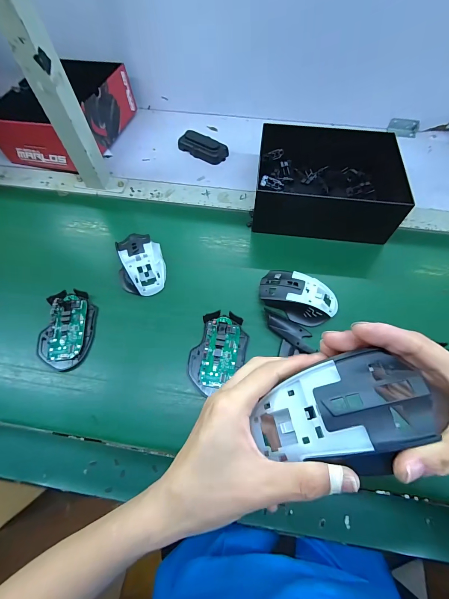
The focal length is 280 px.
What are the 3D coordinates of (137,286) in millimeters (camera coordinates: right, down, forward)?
(-132, -20, 416)

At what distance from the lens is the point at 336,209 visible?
1.524 ft

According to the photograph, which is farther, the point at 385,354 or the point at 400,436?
the point at 385,354

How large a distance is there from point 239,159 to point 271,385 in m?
0.520

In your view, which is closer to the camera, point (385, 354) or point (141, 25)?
point (385, 354)

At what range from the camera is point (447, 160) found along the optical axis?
57.7 cm

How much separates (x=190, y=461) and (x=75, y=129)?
0.491 metres

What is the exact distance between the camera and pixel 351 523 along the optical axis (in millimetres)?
297

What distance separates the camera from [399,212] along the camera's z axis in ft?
1.360

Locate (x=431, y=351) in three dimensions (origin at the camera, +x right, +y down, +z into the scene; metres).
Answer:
(0.128, 0.032, 0.170)

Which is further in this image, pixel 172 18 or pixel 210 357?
pixel 172 18

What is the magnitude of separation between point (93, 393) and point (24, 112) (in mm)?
570

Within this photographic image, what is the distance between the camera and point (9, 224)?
512 mm

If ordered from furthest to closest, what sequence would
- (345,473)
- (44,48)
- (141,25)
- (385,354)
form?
(141,25) > (44,48) > (385,354) > (345,473)

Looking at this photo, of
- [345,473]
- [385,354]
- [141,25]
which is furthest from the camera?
[141,25]

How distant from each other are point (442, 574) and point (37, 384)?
2.292 feet

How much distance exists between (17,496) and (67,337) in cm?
28.6

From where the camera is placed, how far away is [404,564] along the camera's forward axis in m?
0.725

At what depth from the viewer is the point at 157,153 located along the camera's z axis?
58.7 centimetres

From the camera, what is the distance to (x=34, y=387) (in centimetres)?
36.8

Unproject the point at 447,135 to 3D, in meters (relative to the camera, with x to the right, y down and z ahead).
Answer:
(0.500, -0.367, 0.617)

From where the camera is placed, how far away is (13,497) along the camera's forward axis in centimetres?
43.5

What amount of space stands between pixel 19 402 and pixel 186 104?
0.697 meters
